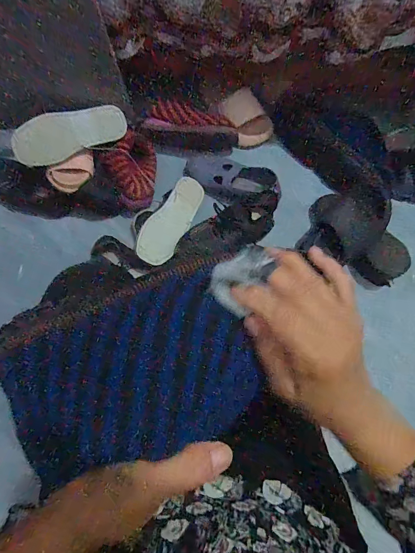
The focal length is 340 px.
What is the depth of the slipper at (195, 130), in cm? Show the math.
Opposite edges: (140, 123), (237, 134)
Actual size parallel to the image plane ≈ 22.3 cm
Size in the image = √((237 - 140)² + (134 - 123)²) = 98 px
Depth = focal length × actual size / size in the image = 340 × 22.3 / 98 = 77.4 cm
